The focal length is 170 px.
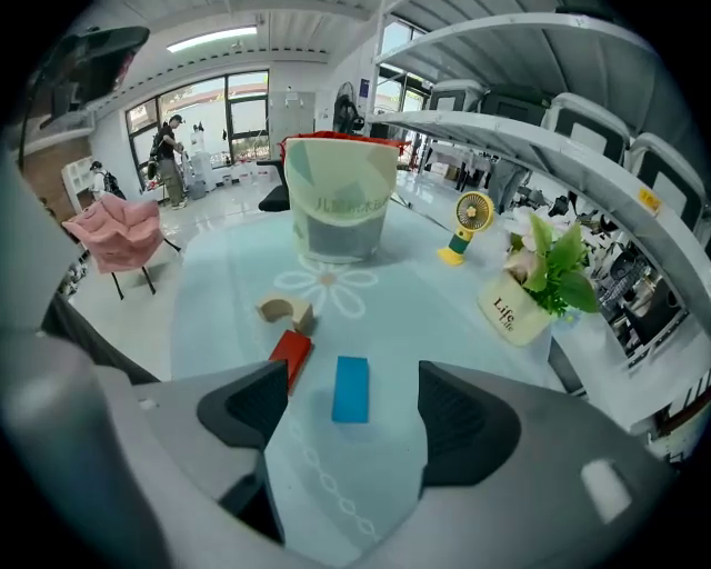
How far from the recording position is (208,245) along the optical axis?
0.933ft

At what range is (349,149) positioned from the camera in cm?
16.2

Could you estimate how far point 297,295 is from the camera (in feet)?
0.75

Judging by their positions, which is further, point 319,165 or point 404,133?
point 404,133

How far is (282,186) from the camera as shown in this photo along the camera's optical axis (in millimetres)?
1222

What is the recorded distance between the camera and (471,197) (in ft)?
0.83

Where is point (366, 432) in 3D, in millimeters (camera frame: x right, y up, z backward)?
(10, -139, -121)

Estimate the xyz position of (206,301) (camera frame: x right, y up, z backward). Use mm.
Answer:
(-219, -30, -195)

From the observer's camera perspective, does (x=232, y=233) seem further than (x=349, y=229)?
Yes

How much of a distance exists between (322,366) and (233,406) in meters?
0.13

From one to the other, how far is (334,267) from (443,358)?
21.0 centimetres

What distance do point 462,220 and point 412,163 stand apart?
16.173 feet

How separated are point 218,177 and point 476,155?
14.697ft

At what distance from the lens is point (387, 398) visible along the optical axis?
0.477 feet

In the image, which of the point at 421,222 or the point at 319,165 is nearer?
the point at 319,165

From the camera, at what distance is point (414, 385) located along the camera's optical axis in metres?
0.16

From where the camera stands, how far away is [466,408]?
45mm

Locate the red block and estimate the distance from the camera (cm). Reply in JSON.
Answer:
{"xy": [291, 355], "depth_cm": 15.5}
